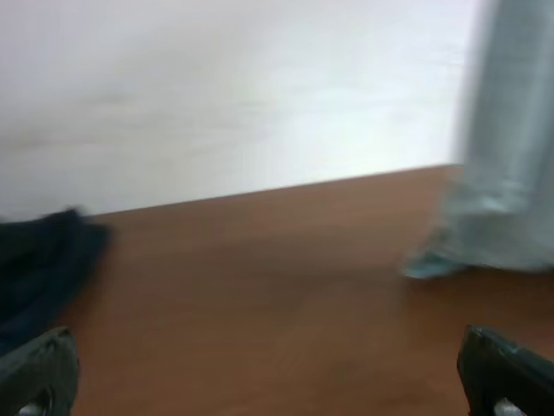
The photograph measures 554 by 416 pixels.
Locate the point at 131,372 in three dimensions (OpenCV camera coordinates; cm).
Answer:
(-12.1, 13.7, 32.4)

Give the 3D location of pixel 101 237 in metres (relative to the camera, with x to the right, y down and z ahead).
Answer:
(-0.225, 0.038, 0.502)

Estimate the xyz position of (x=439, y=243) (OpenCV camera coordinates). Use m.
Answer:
(0.174, 0.039, 0.425)

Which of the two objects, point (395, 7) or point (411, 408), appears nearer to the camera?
point (411, 408)

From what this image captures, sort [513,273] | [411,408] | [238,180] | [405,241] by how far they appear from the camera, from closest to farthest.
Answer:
[411,408]
[513,273]
[405,241]
[238,180]

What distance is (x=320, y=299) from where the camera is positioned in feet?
1.320

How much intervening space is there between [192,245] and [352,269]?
0.204 meters

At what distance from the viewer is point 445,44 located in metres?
0.636

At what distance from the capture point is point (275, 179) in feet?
2.151

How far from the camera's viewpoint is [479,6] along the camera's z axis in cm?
62.4

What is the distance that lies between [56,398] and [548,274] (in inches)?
19.04

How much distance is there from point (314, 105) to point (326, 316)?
0.360m

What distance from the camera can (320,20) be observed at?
57.0cm

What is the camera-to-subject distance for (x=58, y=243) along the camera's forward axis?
1.446 feet

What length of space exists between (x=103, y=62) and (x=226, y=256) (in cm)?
30.7

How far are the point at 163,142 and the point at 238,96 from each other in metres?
0.131

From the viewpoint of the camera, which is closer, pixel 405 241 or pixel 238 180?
pixel 405 241

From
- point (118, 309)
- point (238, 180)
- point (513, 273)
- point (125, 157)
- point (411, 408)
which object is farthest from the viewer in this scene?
point (238, 180)

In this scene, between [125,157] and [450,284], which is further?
[125,157]

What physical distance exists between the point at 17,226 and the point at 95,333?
200 mm

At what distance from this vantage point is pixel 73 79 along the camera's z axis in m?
0.520

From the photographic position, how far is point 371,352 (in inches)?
13.28

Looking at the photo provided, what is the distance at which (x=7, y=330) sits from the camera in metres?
0.320
